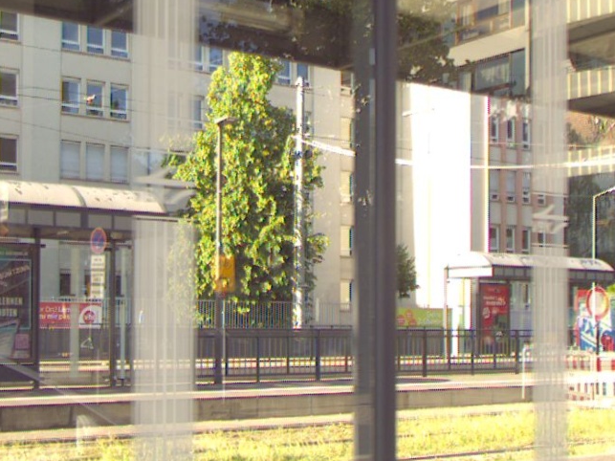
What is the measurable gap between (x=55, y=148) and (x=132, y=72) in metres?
47.9

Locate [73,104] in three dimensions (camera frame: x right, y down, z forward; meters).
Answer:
(-12.48, -6.46, 49.26)

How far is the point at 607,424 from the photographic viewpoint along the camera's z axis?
13.1 meters

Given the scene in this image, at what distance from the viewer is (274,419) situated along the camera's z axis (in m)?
12.8

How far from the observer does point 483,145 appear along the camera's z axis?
5996 cm

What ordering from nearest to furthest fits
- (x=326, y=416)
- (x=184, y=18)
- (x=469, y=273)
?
1. (x=184, y=18)
2. (x=326, y=416)
3. (x=469, y=273)

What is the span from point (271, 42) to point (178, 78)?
2591 millimetres

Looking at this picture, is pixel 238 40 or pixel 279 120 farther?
pixel 279 120

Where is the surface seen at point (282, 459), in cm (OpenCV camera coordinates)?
(-28, 233, 995)

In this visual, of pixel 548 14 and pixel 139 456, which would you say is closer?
pixel 548 14

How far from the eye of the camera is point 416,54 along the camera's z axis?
5.38 metres

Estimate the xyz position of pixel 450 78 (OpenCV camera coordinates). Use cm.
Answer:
(77, -81, 555)

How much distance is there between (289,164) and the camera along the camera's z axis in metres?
44.9

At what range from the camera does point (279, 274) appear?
4368 centimetres

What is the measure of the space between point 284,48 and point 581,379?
15.2 meters

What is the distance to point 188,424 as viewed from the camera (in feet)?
40.4

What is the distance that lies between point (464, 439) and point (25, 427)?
5.34 meters

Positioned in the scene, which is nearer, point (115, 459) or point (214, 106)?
point (115, 459)

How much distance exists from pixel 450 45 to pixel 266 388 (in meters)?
9.18

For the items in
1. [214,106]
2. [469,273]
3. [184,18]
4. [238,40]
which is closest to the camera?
[184,18]

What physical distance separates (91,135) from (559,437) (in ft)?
159

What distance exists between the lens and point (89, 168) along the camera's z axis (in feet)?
163

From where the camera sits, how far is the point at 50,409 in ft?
38.6
